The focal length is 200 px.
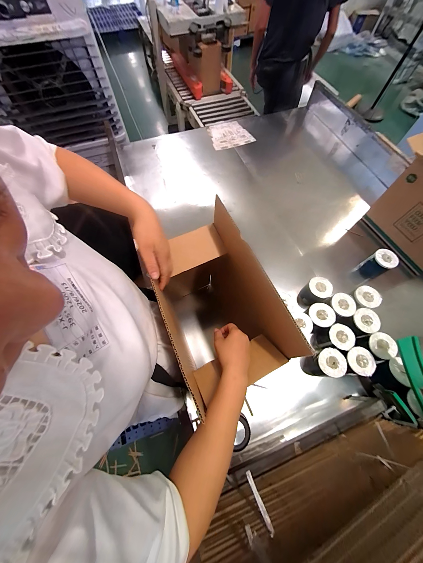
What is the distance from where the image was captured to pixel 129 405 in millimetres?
280

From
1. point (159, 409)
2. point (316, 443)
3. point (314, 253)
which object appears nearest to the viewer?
point (159, 409)

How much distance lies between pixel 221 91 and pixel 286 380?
2629 mm

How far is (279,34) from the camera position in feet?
4.559

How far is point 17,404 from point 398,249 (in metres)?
1.336

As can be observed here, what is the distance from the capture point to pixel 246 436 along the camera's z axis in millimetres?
540

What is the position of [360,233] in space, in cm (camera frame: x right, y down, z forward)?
(77.9, -24.9, 106.8)

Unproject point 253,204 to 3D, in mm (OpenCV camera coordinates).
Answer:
(252, -460, 1223)

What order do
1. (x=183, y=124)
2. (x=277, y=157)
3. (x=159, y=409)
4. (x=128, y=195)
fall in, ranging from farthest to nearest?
(x=183, y=124) → (x=277, y=157) → (x=159, y=409) → (x=128, y=195)

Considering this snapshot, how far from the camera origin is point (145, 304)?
15.51 inches

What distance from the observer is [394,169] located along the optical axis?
3.769 feet

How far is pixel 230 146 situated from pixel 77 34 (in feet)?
3.088

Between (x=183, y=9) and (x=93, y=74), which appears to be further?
(x=183, y=9)

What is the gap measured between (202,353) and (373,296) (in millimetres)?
710

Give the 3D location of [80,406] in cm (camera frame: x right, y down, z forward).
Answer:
(-13.7, 13.0, 21.3)

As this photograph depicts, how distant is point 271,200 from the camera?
45.73 inches

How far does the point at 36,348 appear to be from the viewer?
193 millimetres

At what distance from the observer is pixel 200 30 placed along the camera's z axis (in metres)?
1.633

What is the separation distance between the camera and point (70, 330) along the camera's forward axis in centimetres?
23.2

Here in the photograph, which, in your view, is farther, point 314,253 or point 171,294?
point 314,253

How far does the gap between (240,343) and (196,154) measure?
1.346 m

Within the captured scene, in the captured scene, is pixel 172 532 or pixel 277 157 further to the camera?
pixel 277 157

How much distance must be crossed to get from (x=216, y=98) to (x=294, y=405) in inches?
100.31
